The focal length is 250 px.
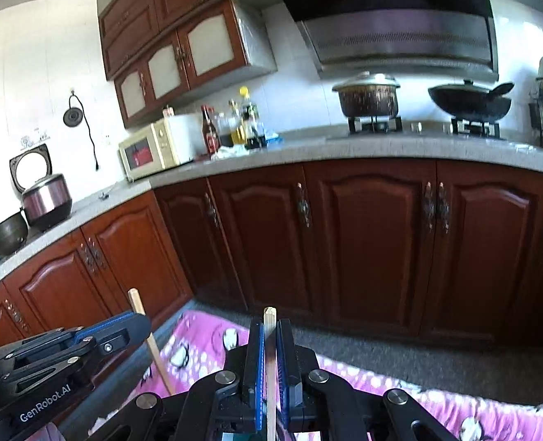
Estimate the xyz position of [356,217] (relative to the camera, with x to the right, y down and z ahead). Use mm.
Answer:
(265, -14, 760)

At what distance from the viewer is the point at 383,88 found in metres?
0.714

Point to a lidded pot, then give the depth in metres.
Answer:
(369, 94), 0.729 metres

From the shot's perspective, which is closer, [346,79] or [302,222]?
[302,222]

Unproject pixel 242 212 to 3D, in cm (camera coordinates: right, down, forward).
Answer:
(-11.0, -3.2, 97.0)

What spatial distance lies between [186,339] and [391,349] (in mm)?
848

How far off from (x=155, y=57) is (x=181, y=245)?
3.742ft

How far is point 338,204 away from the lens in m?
0.774

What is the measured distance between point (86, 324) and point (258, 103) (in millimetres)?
1420

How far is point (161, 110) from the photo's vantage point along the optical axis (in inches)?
54.29

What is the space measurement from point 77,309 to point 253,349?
44.39 inches

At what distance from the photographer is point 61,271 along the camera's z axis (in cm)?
75.4

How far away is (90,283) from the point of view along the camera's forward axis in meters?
0.868

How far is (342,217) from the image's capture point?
78.5cm

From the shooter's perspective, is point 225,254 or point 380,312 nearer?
point 380,312

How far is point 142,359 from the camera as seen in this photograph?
1.028 metres

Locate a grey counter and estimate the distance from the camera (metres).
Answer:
(344, 150), 0.680 metres

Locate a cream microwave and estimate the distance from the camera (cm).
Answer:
[155, 150], 129.5 cm

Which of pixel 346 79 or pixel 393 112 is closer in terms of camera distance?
pixel 393 112

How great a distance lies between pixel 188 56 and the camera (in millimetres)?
1078

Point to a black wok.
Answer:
(472, 100)
